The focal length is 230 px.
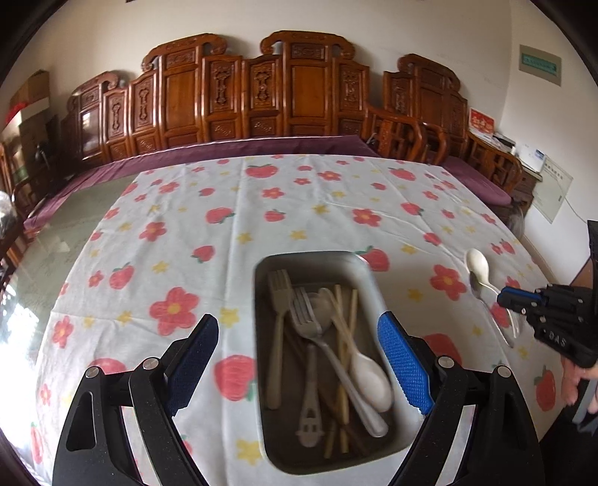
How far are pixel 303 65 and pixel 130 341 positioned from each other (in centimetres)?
134.9

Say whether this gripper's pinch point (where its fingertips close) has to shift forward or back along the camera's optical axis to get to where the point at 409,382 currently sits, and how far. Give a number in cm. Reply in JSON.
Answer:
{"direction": "back", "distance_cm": 5.6}

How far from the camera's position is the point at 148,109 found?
90.9cm

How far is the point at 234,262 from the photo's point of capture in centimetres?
30.9

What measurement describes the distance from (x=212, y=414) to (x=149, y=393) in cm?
15.9

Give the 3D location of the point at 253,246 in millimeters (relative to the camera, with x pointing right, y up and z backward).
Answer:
(-67, 12, -334)

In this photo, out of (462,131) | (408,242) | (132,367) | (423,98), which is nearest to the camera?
(132,367)

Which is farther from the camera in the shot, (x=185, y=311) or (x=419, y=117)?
(x=419, y=117)

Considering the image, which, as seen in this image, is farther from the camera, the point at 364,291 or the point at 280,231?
the point at 280,231

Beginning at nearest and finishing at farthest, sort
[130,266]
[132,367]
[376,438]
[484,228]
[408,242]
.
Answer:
1. [376,438]
2. [132,367]
3. [130,266]
4. [408,242]
5. [484,228]

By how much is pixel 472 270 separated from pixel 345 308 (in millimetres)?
245

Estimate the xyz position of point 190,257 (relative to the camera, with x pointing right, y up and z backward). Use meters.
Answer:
(-0.159, -0.004, -0.311)

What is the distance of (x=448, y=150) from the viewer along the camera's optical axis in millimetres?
701

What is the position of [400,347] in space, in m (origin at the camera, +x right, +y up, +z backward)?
(0.045, -0.041, -0.087)

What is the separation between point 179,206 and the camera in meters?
0.407

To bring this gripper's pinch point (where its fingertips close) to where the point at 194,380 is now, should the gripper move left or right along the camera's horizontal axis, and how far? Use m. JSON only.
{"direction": "left", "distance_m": 0.043}

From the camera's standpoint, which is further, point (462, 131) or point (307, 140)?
point (462, 131)

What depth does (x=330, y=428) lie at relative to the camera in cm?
16.4

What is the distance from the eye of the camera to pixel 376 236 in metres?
0.364

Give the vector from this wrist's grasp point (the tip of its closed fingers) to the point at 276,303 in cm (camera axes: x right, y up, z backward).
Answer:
(-2.5, -2.0, -12.3)

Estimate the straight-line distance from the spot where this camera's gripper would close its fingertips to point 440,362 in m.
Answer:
0.083

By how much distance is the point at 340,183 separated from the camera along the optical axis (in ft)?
1.609

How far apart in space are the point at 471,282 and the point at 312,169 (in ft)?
1.403

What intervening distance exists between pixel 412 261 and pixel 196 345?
0.326 m

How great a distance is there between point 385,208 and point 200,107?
1133 millimetres

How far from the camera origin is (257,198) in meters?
0.429

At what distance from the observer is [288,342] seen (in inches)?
9.03
